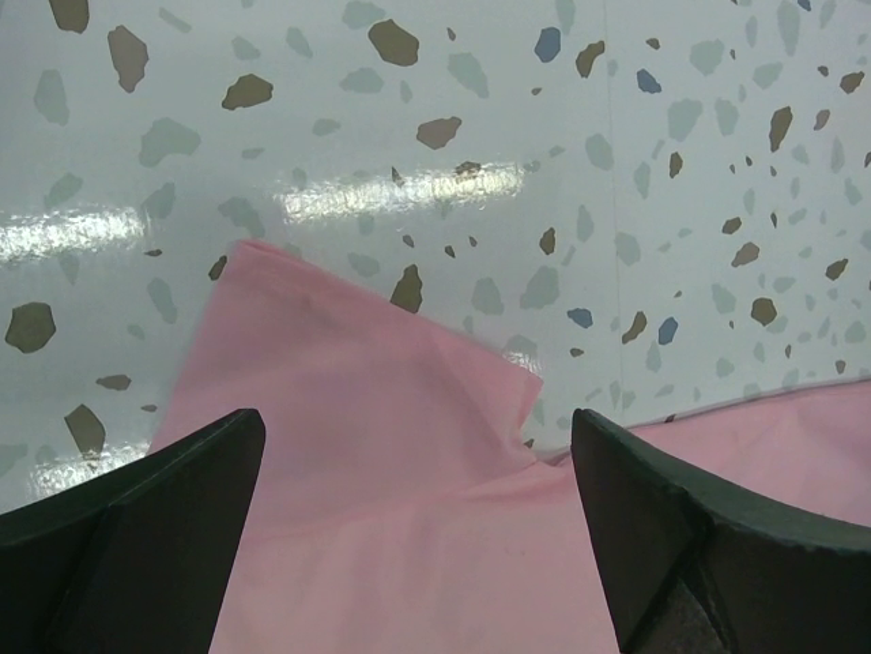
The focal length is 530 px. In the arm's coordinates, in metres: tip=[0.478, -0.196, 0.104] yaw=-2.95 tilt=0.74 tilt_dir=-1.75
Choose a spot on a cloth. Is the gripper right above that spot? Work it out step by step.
Cloth: at (410, 530)
Where the gripper would land: (358, 356)
Error right in the picture ≈ 0.024 m
Error up in the picture ≈ -0.087 m
Picture right, in the arm's axes = (cos(yaw), sin(yaw)) = (cos(-2.95), sin(-2.95)) = (-0.982, -0.190)
Picture up, in the arm's axes = (-sin(yaw), cos(yaw)) = (0.190, -0.982)
Move = error right × picture right + error up × picture up = 0.024 × (-0.982, -0.190) + (-0.087) × (0.190, -0.982) = (-0.040, 0.081) m
Target = tip + move = (0.478, -0.196) + (-0.040, 0.081) = (0.438, -0.115) m
Length of the move = √((-0.040)² + 0.081²) = 0.090 m
Lined up (within 0.02 m)? 0.090 ≥ 0.02, so no
